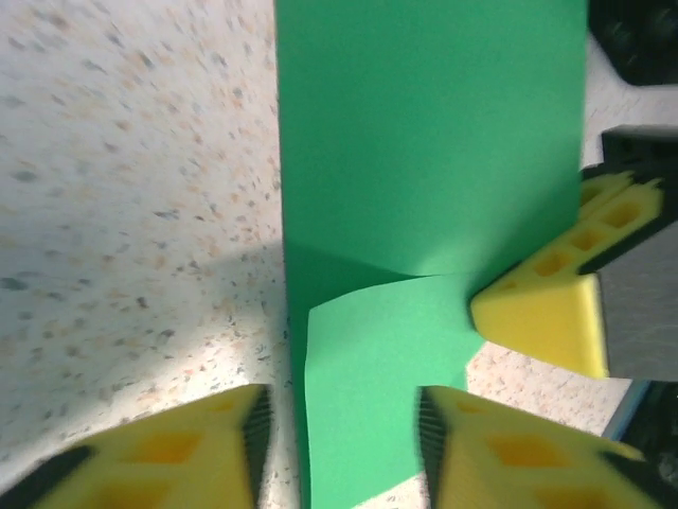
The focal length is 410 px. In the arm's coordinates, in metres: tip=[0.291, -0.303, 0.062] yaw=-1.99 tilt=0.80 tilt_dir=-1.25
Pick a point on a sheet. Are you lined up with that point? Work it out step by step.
Sheet: pixel (424, 138)
Where the gripper would land, going straight down: (249, 362)
Gap right in the picture ≈ 0.048 m
Gap up in the picture ≈ 0.074 m
Picture right, in the arm's axes = (cos(yaw), sin(yaw)) = (cos(-1.99), sin(-1.99)) = (-0.407, -0.913)
Picture up, in the arm's axes = (-sin(yaw), cos(yaw)) = (0.913, -0.407)
Move = gap right × picture right + gap up × picture up = 0.048 × (-0.407, -0.913) + 0.074 × (0.913, -0.407) = (0.048, -0.074) m
Target = tip + move = (0.291, -0.303) + (0.048, -0.074) = (0.339, -0.377) m
Distance to move = √(0.048² + (-0.074)²) = 0.088 m
Lined up (within 0.02 m)? 0.088 ≥ 0.02, so no
